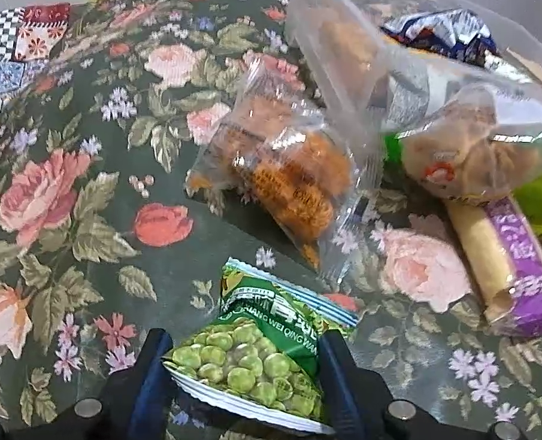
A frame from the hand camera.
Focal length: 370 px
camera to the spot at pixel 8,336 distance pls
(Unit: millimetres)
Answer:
about 126 mm
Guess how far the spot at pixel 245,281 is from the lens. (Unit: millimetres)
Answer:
about 126 mm
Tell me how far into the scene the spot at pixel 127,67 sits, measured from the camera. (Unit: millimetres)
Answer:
about 220 mm
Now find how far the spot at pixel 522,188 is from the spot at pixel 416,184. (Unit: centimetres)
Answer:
about 6.5 cm
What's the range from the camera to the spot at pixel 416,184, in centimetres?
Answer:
about 20.0 cm
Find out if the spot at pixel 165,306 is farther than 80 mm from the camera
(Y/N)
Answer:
Y
